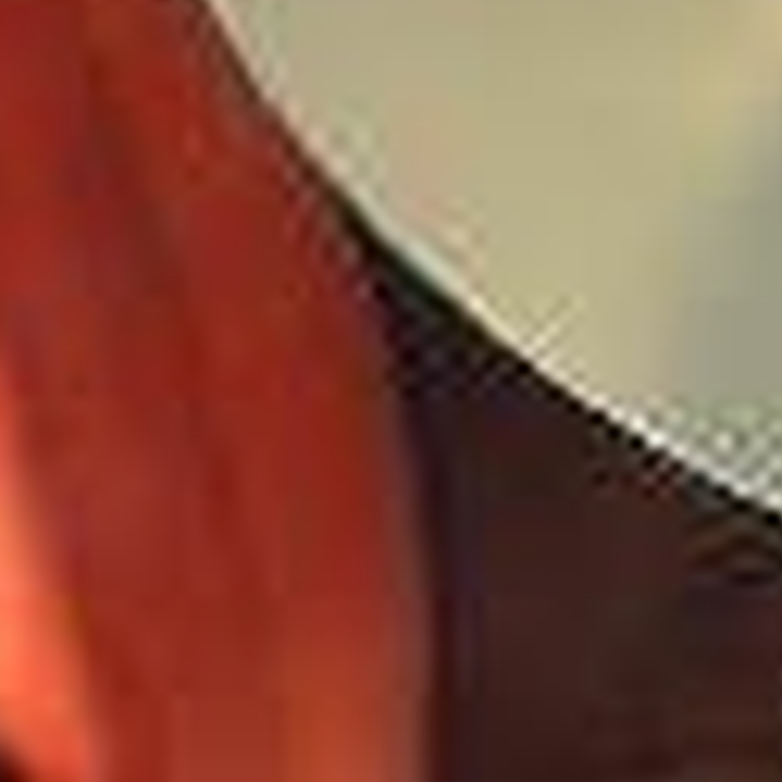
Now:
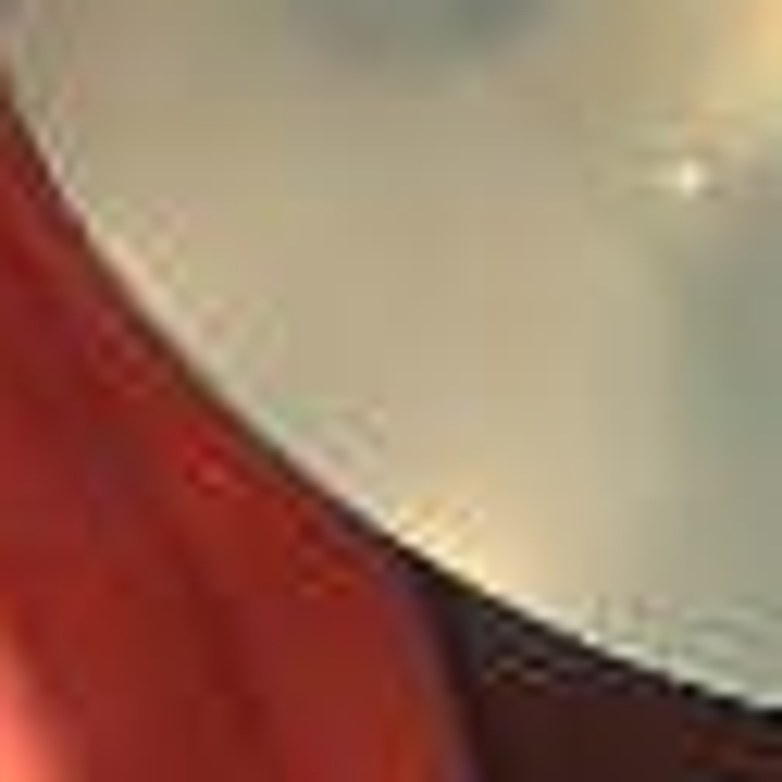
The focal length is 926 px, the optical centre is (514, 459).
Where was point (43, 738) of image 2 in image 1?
[22, 494]
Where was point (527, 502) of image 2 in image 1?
[572, 270]
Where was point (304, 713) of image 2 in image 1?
[279, 529]
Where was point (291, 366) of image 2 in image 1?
[362, 104]
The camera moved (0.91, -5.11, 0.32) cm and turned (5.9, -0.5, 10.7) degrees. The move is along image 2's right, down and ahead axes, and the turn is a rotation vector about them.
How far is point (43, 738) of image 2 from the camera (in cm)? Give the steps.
In image 1: (22, 494)
Lens distortion: too large to triangulate
Depth by eye ≈ 63.8 cm
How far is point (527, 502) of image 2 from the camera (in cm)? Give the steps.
In image 1: (572, 270)
Lens distortion: small
Corrected for the turn = (572, 270) rotated by (-5.9, 0.5, -10.7) degrees = (552, 359)
Shift in y = 359 - 502 = -143 px
Pixels from centre = 359 - 459 = -100 px
Depth = (focal length · move down - pixels from centre · move ahead) / shift = (926 · (-5.11) - (-100) · 0.32) / (-143) = (-4731.86 - (-32)) / (-143) = -4699.86 / (-143) = 32.9 cm
